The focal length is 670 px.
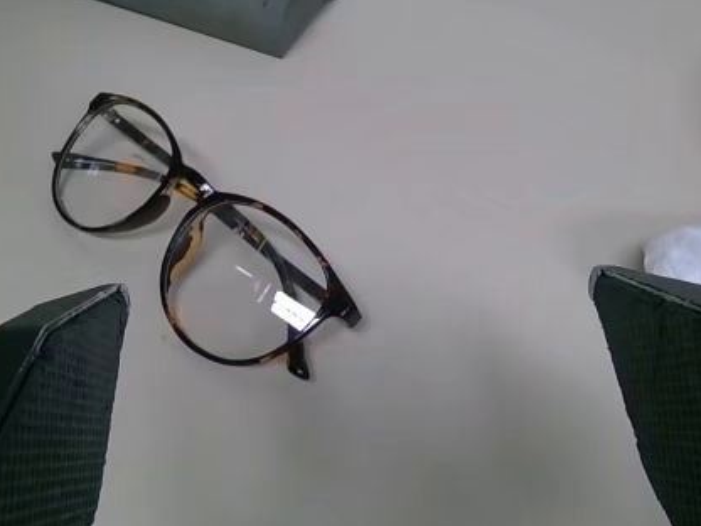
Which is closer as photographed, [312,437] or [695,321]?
[695,321]

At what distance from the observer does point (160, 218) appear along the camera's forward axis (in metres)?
0.211

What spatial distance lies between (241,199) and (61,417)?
5.98 inches

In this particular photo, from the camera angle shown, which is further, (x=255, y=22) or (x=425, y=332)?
(x=255, y=22)

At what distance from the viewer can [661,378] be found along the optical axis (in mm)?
87

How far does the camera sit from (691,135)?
27.4 centimetres

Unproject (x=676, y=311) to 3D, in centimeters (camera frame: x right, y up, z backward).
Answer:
(3.9, -0.6, -8.4)

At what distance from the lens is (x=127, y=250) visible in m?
0.201

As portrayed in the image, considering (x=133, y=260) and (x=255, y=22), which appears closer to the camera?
(x=133, y=260)

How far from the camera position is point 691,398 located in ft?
0.263

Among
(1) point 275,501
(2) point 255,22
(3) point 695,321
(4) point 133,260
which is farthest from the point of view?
(2) point 255,22

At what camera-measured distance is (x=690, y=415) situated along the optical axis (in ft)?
0.265

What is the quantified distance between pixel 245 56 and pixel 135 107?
0.058 m

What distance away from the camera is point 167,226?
209 mm

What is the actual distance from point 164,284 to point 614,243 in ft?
0.475

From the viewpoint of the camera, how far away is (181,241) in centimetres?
20.5

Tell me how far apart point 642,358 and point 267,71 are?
21.6cm

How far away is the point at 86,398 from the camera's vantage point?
0.080 metres

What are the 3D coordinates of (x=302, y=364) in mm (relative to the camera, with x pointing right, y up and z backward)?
(-14, -28, -182)

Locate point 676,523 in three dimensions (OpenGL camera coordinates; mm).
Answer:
(39, -31, -83)

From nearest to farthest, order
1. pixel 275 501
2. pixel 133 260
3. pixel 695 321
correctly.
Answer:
pixel 695 321 → pixel 275 501 → pixel 133 260

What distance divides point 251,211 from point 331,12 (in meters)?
0.140

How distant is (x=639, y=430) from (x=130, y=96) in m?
0.219
